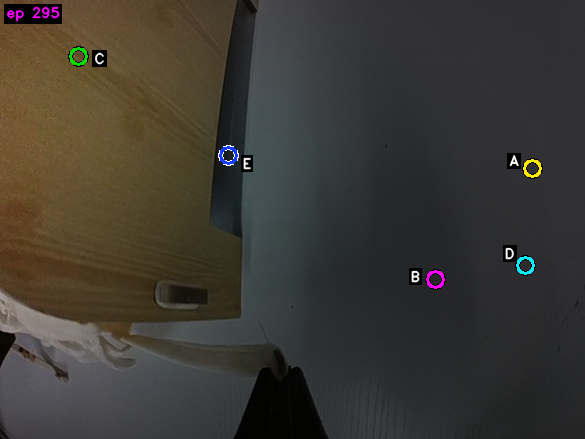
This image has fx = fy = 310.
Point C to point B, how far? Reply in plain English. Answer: They're about 23.5 cm apart.
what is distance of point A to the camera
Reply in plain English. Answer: Roughly 17.7 cm from the viewpoint.
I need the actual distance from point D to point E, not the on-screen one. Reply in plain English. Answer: It comes to 24.6 cm.
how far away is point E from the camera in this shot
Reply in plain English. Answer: It's about 26.4 cm away.
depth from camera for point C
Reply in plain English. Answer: Roughly 10.6 cm.
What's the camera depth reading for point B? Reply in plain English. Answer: The camera is 18.7 cm from point B.
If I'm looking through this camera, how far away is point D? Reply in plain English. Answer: It's 16.7 cm away.
